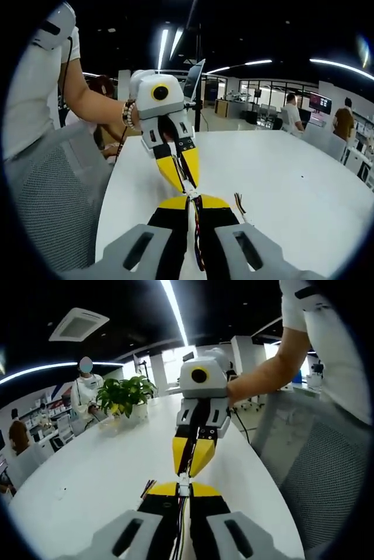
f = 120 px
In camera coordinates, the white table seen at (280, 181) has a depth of 11.5 in.
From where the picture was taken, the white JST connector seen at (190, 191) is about 5.2 in away.
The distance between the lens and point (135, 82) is 6.7 in.
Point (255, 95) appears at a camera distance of 165.1 in.
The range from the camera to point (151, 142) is 6.6 in.
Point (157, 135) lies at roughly 7.0 in from the camera.
